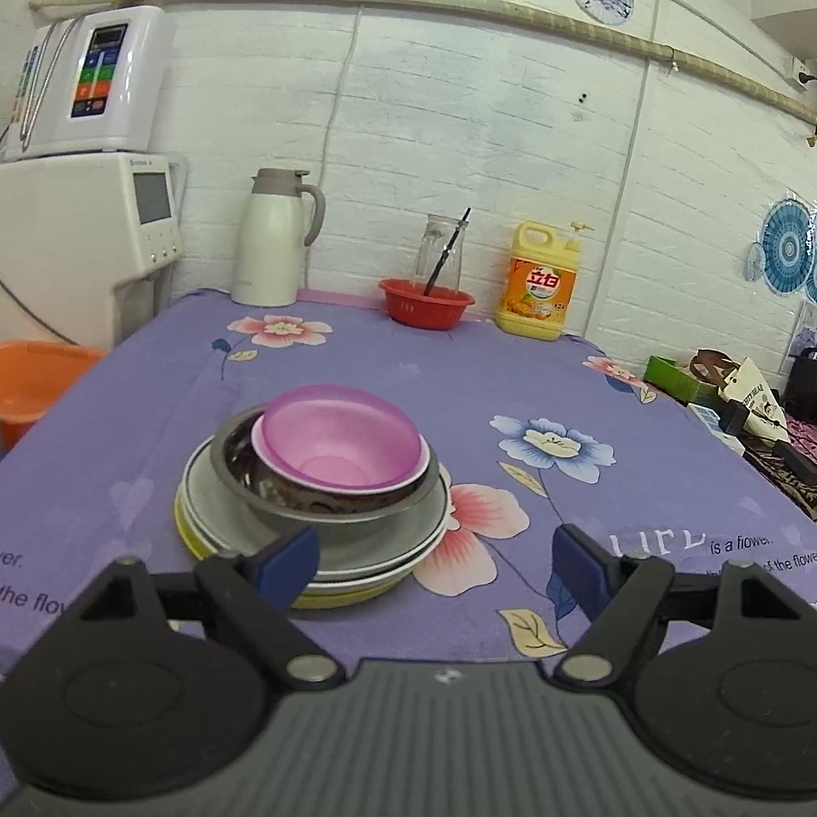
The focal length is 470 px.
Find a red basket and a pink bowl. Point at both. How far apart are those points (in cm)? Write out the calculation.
Red basket: at (438, 310), depth ~ 82.9 cm
Pink bowl: at (334, 438), depth ~ 31.9 cm
Difference across the image ~ 21.4 cm
Depth difference = 82.9 - 31.9 = 51.0 cm
Distance = sqrt(difference across the image**2 + depth difference**2) = sqrt(21.4**2 + 51.0**2) = 55.3 cm
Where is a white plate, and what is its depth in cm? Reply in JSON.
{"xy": [351, 551], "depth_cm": 24.8}
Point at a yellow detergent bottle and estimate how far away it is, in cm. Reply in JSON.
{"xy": [543, 265], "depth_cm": 91.1}
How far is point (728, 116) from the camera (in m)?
0.921
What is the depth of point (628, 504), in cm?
42.4
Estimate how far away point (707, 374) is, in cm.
105.5
